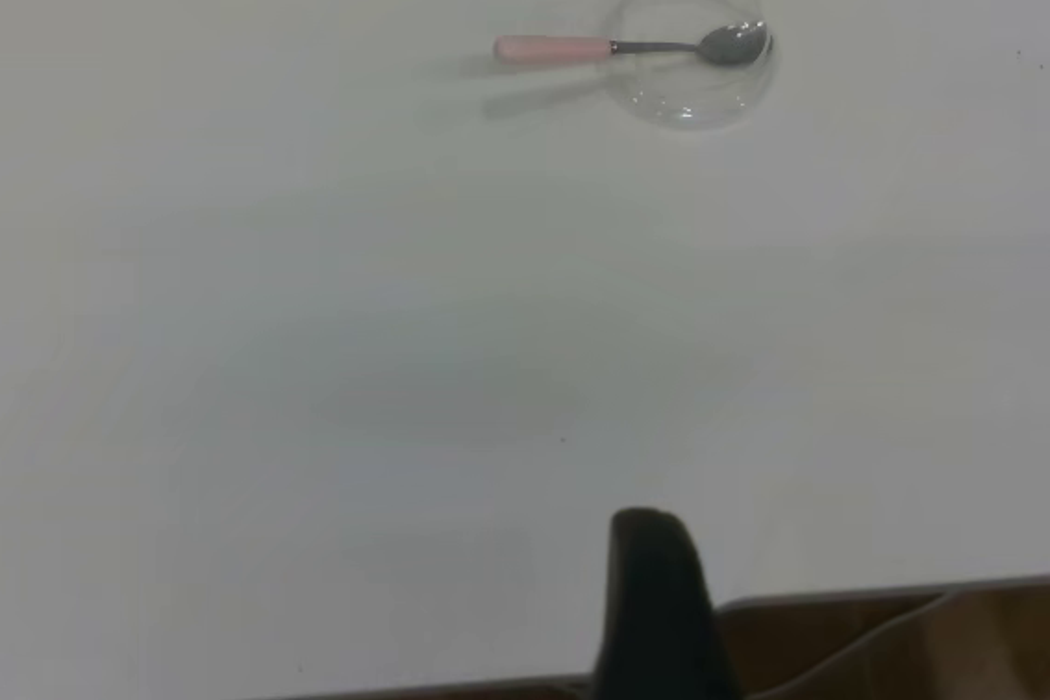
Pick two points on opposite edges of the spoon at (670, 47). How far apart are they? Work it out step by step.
Real size ≈ 13.8 cm
Endpoints: (497, 58), (765, 42)
Size in pixels = √((765 - 497)² + (58 - 42)²) = 268 px
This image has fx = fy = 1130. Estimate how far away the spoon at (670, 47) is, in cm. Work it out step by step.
Distance from the camera = focal length · real size / size in pixels = 1130 · 13.8 / 268 = 58.2 cm
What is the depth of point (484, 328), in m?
0.516
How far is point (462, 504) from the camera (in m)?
0.481
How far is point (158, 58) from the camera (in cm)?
58.3
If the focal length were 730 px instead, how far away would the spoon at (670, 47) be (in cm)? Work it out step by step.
Distance from the camera = focal length · real size / size in pixels = 730 · 13.8 / 268 = 37.6 cm
